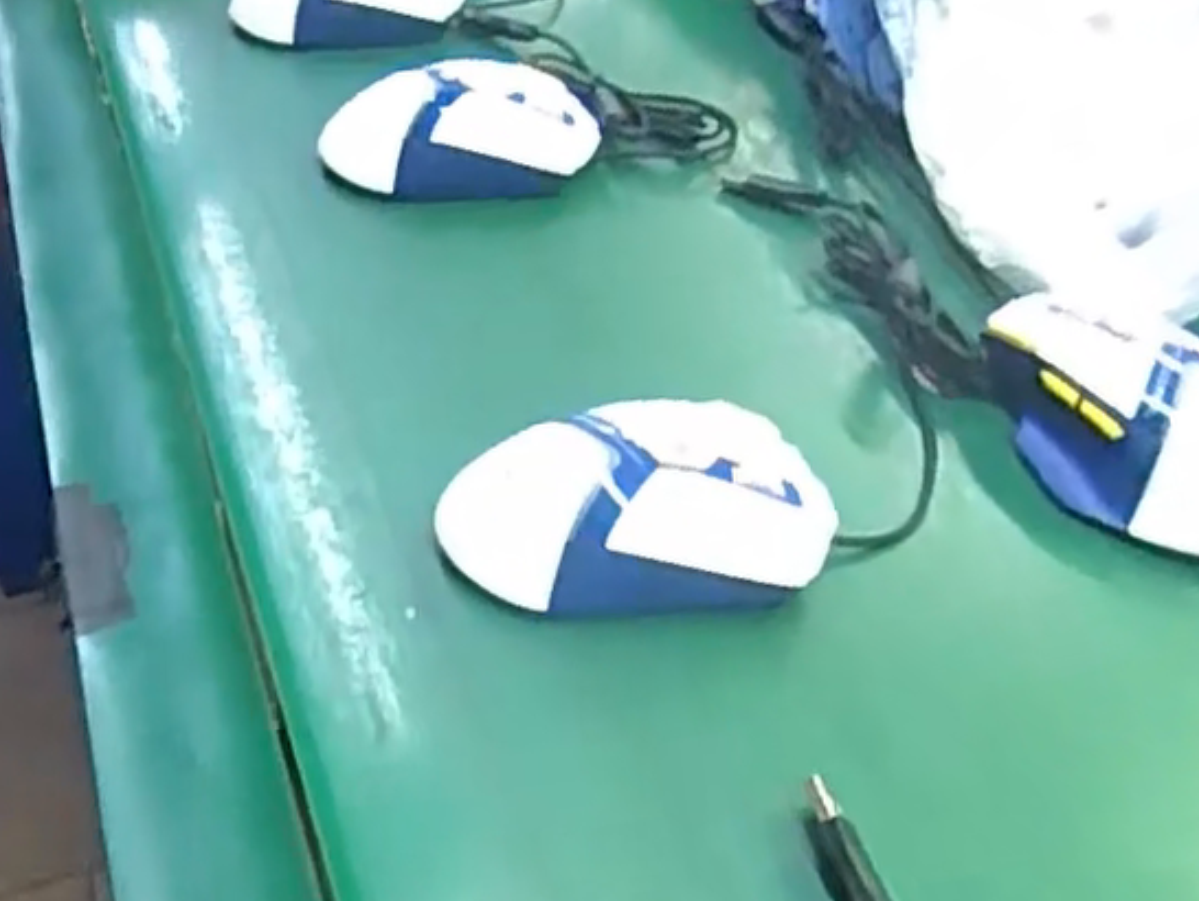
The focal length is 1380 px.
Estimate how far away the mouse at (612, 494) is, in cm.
44.3
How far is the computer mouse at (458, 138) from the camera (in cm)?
63.4
